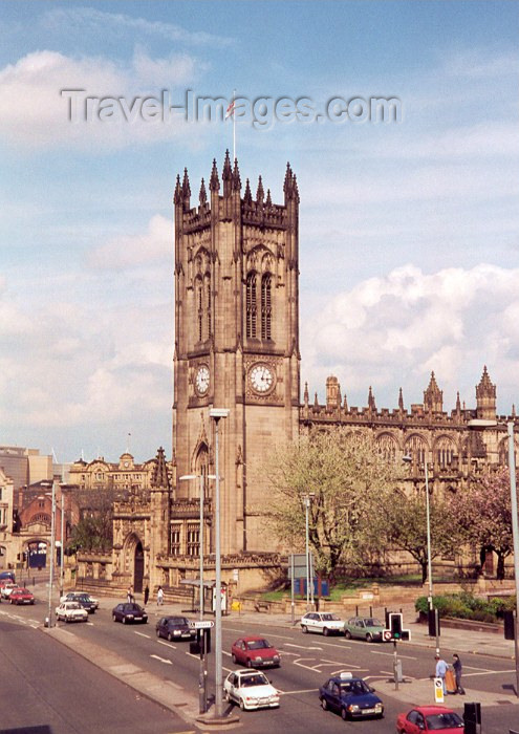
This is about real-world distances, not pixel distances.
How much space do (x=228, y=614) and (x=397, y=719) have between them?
41.3 metres

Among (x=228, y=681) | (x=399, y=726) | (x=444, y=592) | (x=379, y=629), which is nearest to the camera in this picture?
(x=399, y=726)

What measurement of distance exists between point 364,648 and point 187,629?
963cm

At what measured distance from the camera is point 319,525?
252 feet

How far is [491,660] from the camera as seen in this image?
44.2m

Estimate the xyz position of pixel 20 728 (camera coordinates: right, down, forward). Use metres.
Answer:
(-7.20, 10.88, 30.25)

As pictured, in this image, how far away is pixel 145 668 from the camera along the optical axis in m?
41.7

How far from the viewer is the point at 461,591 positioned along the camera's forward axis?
64.7 metres

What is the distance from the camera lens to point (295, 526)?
7700 centimetres

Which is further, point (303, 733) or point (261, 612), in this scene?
point (261, 612)

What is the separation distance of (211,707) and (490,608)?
89.1 ft

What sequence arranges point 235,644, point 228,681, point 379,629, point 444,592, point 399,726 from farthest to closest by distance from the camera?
1. point 444,592
2. point 379,629
3. point 235,644
4. point 228,681
5. point 399,726

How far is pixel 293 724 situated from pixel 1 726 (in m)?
8.90

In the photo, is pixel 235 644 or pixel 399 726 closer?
pixel 399 726

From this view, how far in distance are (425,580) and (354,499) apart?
26.3 ft

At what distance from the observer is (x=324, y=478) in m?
78.4

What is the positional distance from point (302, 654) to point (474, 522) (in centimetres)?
3389

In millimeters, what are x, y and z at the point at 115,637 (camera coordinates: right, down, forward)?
(-7745, 14557, 54156)

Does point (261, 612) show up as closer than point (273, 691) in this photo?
No

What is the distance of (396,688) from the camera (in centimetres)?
3556

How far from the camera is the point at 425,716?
27.0 m

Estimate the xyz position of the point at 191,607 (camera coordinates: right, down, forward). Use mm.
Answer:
(-5059, 17863, 74562)

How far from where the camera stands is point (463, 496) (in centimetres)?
7844
